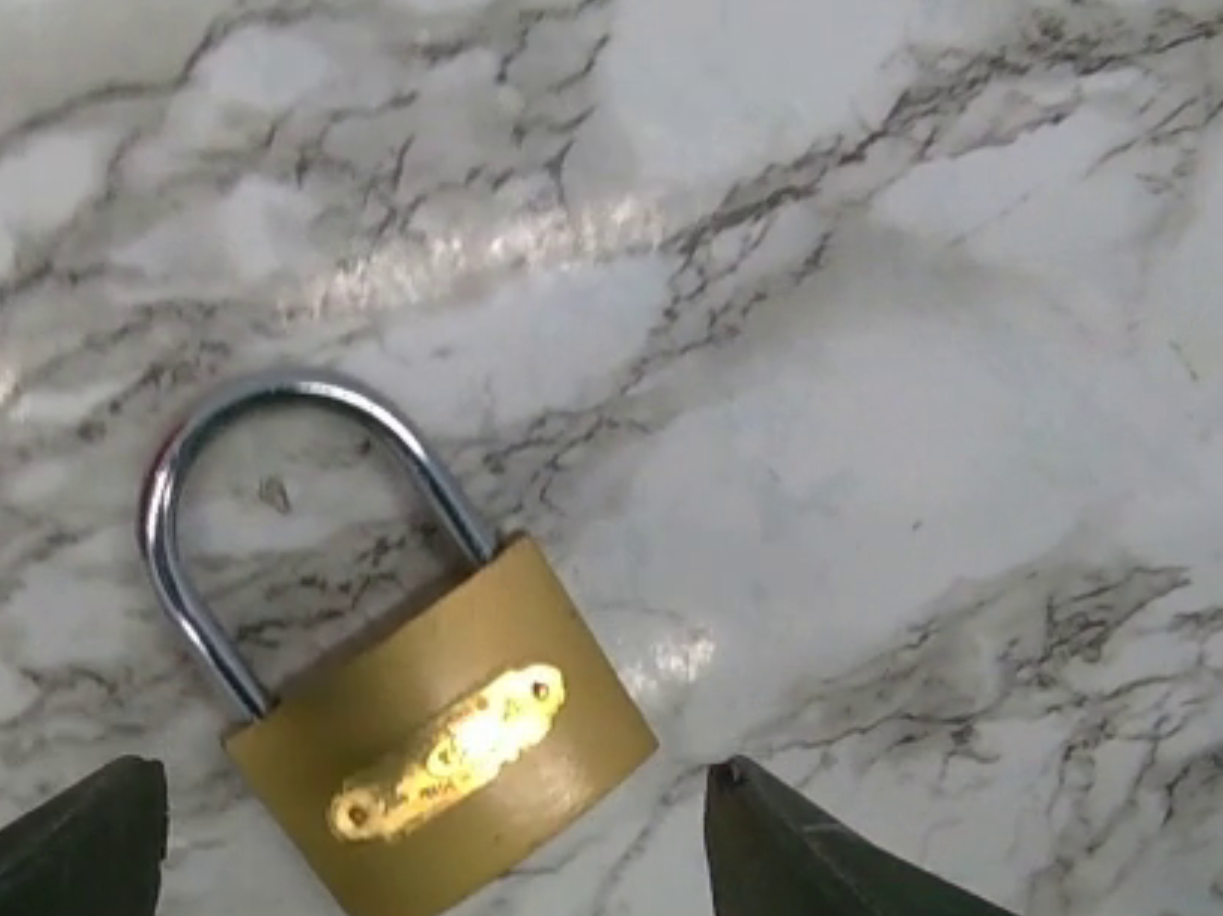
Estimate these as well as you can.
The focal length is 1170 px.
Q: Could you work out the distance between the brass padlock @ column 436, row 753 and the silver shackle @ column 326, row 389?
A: That's roughly 68 millimetres.
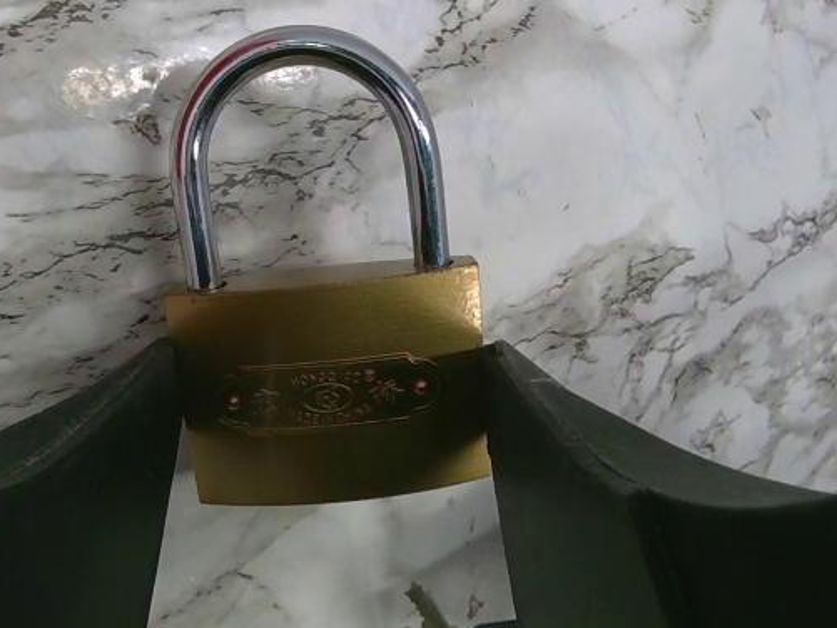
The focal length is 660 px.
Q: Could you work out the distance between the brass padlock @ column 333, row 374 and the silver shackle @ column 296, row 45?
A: That's roughly 66 millimetres.
